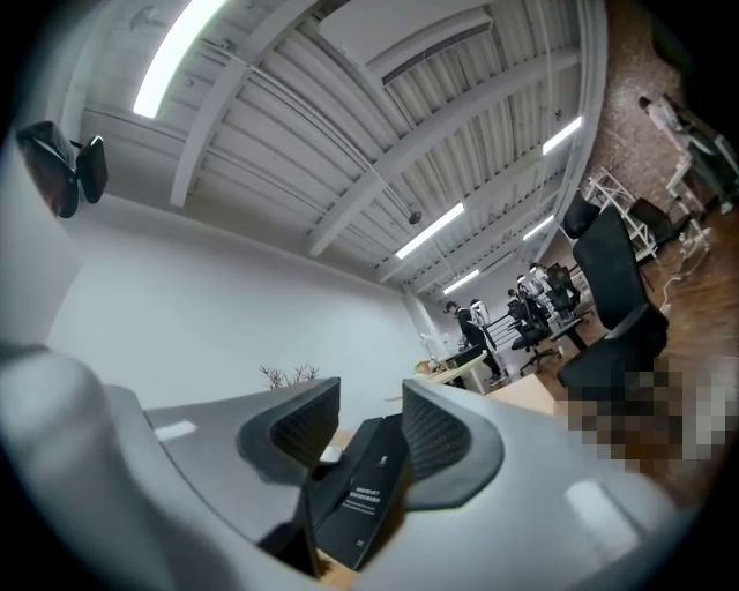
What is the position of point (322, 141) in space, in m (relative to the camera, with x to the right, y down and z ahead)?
(-0.498, -1.544, 1.389)

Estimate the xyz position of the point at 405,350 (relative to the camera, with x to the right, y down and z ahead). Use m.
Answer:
(0.627, 1.045, 3.120)

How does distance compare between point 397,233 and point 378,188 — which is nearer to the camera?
point 378,188

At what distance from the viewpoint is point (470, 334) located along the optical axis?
264.3cm

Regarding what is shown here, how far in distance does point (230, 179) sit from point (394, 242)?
2.688 m

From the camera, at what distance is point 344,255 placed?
3.010m

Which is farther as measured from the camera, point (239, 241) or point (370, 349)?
point (370, 349)

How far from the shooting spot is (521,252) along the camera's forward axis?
15.150ft

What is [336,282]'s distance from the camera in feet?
8.548

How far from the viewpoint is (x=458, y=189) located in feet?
8.269

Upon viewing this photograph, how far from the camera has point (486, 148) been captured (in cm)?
188.3

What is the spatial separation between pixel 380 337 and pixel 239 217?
8.255 feet

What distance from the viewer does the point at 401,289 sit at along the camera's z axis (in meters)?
4.547

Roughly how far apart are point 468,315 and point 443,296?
251.3 cm

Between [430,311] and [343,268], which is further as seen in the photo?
[430,311]

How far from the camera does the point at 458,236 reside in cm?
368.5

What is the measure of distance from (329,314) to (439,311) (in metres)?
4.117

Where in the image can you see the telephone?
[363, 495]
